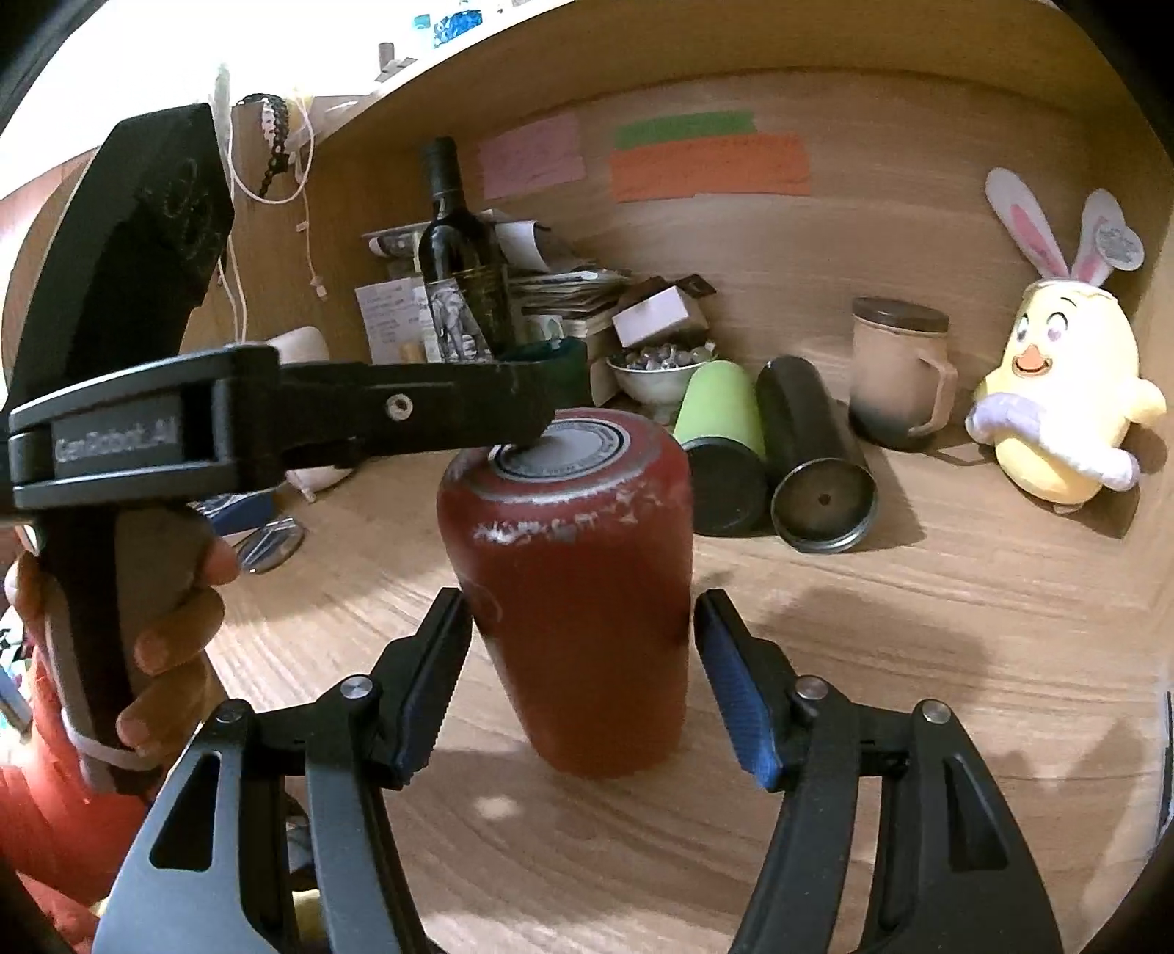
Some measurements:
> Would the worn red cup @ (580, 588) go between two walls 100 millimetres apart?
yes
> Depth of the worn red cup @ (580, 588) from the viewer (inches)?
3.4 inches
